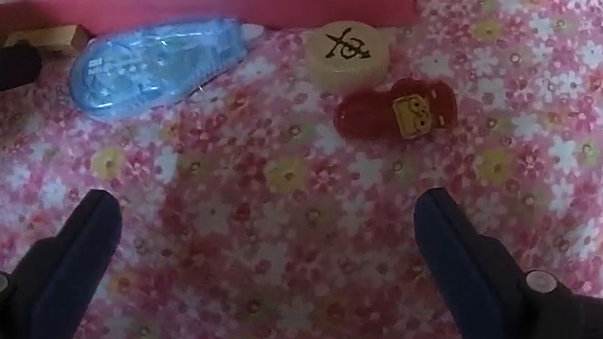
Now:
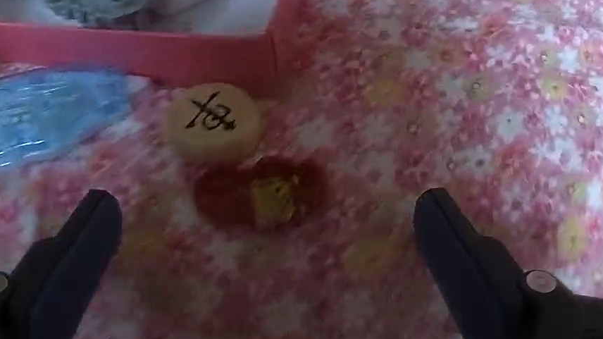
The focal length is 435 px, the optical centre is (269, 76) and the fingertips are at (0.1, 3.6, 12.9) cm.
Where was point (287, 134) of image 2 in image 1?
[410, 66]
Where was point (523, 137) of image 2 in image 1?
out of view
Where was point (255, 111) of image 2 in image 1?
[383, 44]
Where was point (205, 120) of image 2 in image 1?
[342, 51]
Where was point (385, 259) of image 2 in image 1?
[508, 166]
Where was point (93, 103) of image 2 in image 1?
[210, 51]
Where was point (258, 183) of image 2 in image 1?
[400, 100]
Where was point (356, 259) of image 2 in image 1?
[484, 168]
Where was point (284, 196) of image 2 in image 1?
[424, 110]
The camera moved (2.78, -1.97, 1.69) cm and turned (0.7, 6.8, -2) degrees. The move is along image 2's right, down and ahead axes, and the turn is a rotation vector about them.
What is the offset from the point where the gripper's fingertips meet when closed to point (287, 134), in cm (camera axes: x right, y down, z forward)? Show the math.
Match in image 1: (410, 66)
Lens distortion: too large to triangulate
Depth by eye ~ 14.4 cm
Right of the camera = (x - centre x) * depth / focal length = (287 - 269) * 14.4 / 435 = 0.6 cm
Down from the camera = (y - centre y) * depth / focal length = (134 - 76) * 14.4 / 435 = 1.9 cm
From the fingertips = (right, down, depth) - fingertips = (0.6, 1.9, 14.4) - (0.1, 3.6, 12.9) = (0.5, -1.7, 1.5) cm
Between the fingers? no
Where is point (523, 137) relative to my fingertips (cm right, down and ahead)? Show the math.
Match in image 1: out of view, so can't triangulate
Depth by eye ~ 13.3 cm
Right of the camera ~ 8.9 cm
Down from the camera ~ 2.1 cm
From the fingertips = (right, down, depth) - fingertips = (8.9, 2.1, 13.3) - (0.1, 3.6, 12.9) = (8.8, -1.5, 0.4) cm
Between the fingers? no
